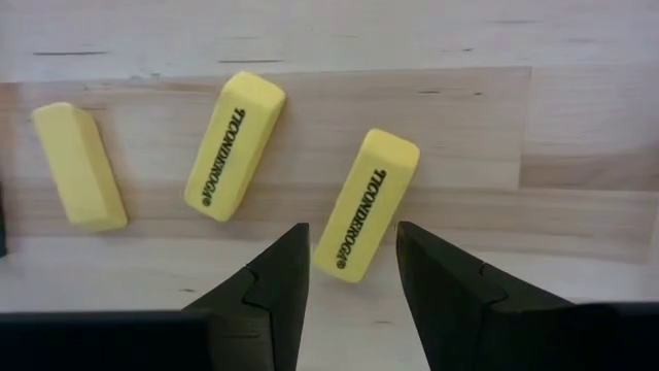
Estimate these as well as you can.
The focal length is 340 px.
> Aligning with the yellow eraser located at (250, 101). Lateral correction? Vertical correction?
39 mm left, 40 mm up
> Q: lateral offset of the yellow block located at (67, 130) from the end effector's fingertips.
121 mm left
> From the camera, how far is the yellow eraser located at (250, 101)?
around 125 mm
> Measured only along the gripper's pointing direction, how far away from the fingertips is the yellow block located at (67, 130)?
around 43 mm
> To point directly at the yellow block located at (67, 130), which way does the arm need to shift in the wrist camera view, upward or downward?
up
